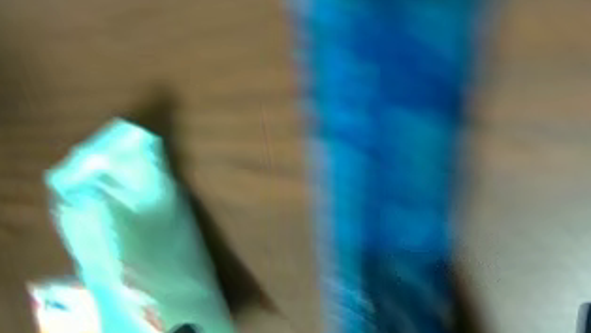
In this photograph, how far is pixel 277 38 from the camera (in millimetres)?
242

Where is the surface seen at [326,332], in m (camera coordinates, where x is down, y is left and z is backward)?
(0.068, -0.013, -0.254)

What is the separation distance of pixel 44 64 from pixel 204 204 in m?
0.13

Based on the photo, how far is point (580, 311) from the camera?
184 millimetres

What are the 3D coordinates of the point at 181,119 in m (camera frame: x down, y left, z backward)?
(-0.022, 0.051, -0.286)

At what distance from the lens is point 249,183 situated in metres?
0.27

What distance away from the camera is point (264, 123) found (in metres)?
0.26

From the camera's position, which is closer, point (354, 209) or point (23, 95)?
point (354, 209)

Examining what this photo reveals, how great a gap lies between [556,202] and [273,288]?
0.428ft

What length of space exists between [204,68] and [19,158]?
0.17 meters

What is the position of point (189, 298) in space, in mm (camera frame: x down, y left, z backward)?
(55, 43, -265)

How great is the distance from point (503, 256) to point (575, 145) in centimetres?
4.5

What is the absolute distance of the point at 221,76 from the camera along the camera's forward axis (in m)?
0.27

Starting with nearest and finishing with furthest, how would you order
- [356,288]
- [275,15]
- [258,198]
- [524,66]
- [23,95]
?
1. [524,66]
2. [356,288]
3. [275,15]
4. [258,198]
5. [23,95]

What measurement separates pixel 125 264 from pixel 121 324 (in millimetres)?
28

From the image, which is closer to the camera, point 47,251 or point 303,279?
point 303,279

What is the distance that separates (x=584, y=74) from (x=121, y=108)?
0.22 m

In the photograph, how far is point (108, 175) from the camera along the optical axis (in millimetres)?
282

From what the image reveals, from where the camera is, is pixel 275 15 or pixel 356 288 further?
pixel 275 15

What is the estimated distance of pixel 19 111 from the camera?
0.37 metres

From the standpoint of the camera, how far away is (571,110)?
0.575 feet

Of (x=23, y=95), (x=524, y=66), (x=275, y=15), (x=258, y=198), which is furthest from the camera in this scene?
(x=23, y=95)

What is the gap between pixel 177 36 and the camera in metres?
0.28
